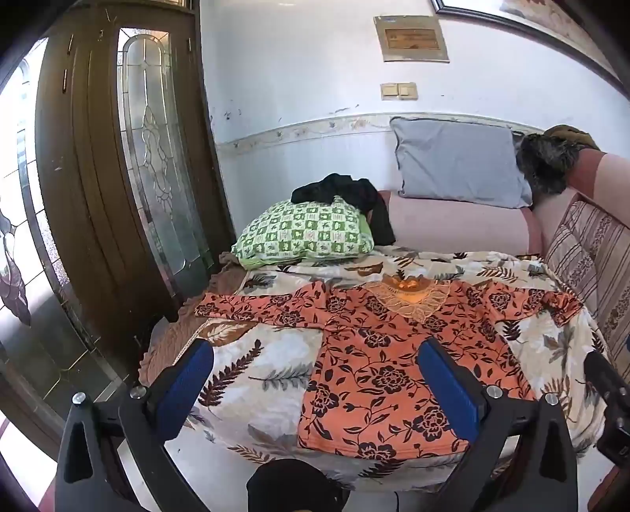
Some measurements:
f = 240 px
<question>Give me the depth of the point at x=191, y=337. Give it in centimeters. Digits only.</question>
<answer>58.2</answer>
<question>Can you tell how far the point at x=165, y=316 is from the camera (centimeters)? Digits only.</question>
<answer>94.7</answer>
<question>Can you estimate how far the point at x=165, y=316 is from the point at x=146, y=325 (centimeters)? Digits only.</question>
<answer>11.5</answer>
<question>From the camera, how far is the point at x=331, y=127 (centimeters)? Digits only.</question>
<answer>101.5</answer>
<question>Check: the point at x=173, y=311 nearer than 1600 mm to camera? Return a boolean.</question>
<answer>true</answer>
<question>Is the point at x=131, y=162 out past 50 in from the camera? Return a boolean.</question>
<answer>false</answer>
